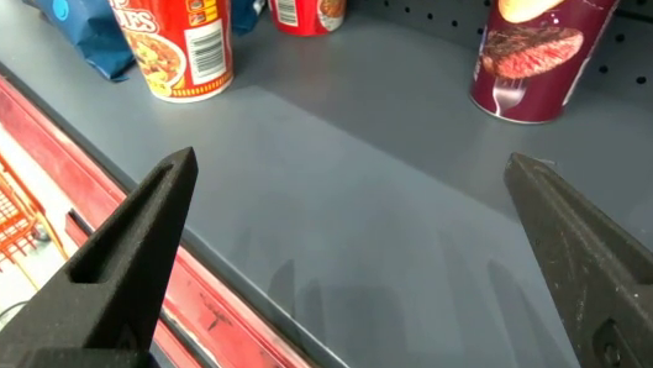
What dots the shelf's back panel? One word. Holes
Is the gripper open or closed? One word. Open
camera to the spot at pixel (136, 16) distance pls about 23.6cm
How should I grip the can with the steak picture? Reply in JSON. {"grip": "around the sides", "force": "moderate", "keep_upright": true}
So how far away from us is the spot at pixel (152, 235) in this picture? about 9.0cm
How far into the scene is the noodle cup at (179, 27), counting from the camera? about 24.3cm
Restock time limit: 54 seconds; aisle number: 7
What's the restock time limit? 54 seconds
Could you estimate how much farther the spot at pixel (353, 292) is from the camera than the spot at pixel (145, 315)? about 11.0cm
